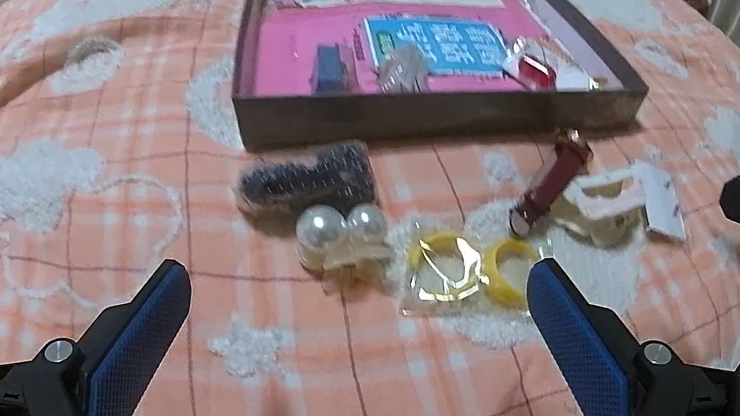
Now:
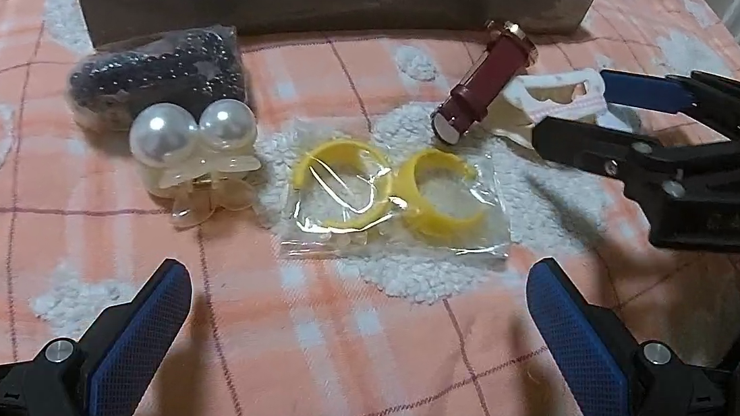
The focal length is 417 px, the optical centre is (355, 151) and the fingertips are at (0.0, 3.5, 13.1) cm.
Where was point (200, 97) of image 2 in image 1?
[343, 199]
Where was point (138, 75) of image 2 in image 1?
[298, 183]
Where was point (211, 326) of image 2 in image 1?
[350, 361]
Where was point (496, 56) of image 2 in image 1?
[558, 164]
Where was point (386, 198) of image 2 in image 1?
[475, 275]
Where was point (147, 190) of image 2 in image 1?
[302, 264]
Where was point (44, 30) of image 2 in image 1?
[191, 120]
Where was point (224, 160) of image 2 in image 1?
[366, 249]
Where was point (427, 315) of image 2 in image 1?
[498, 357]
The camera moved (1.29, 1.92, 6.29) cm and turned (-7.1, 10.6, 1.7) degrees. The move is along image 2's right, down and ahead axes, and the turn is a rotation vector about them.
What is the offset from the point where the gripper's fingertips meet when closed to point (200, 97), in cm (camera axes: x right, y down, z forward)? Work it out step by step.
Same point in image 1: (343, 199)
Lens distortion: too large to triangulate
Depth by eye ≈ 14.8 cm
Right of the camera ≈ -5.8 cm
Down from the camera ≈ -2.0 cm
Offset = (right, down, depth) - fingertips = (-5.8, -2.0, 14.8) - (0.0, 3.5, 13.1) = (-5.8, -5.5, 1.7) cm
Between the fingers? no
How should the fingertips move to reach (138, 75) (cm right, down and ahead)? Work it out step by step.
Same point in image 1: (298, 183)
Lens distortion: too large to triangulate
Depth by eye ≈ 13.5 cm
Right of the camera ≈ -7.9 cm
Down from the camera ≈ -2.8 cm
Offset = (right, down, depth) - fingertips = (-7.9, -2.8, 13.5) - (0.0, 3.5, 13.1) = (-7.9, -6.3, 0.4) cm
Between the fingers? no
